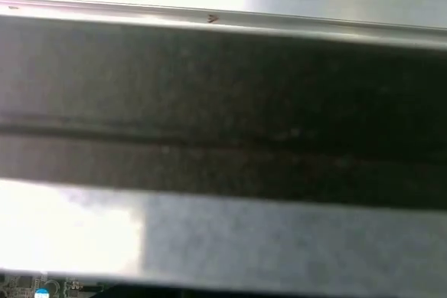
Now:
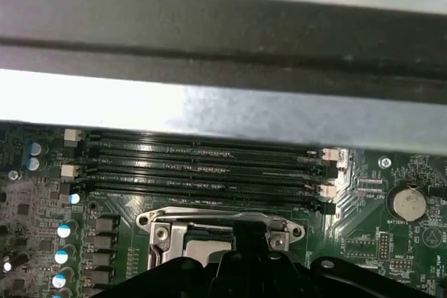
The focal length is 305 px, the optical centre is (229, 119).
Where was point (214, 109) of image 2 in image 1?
[208, 238]
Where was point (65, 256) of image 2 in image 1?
[44, 297]
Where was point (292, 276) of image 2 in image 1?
out of view
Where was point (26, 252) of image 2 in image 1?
[0, 292]
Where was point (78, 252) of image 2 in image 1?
[60, 291]
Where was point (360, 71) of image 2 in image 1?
out of view
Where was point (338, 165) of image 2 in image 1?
hidden
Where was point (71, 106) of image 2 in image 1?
out of view
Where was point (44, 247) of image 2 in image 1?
[21, 287]
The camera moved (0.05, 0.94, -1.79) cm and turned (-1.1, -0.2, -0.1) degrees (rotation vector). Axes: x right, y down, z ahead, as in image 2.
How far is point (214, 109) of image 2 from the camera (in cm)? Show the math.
In image 1: (208, 238)
Lens distortion: small
Corrected for the turn = (208, 238) rotated by (1.1, 0.2, 0.1) degrees = (209, 231)
Parallax in y = 231 − 109 = 122 px
Pixels from centre = 231 − 119 = 112 px
Depth = (focal length × move down − pixels from centre × move ahead) ÷ parallax = (305 × 0.94 − 112 × (-1.79)) ÷ 122 = (286.7 − (-200.48)) ÷ 122 = 487.18 ÷ 122 = 4.0 cm
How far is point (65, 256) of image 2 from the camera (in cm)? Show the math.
In image 1: (44, 297)
Lens distortion: small
Corrected for the turn = (44, 297) rotated by (1.1, 0.2, 0.1) degrees = (47, 289)
Parallax in y = 289 − 256 = 33 px
Pixels from centre = 289 − 119 = 170 px
Depth = (focal length × move down − pixels from centre × move ahead) ÷ parallax = (305 × 0.94 − 170 × (-1.79)) ÷ 33 = (286.7 − (-304.3)) ÷ 33 = 591 ÷ 33 = 17.9 cm
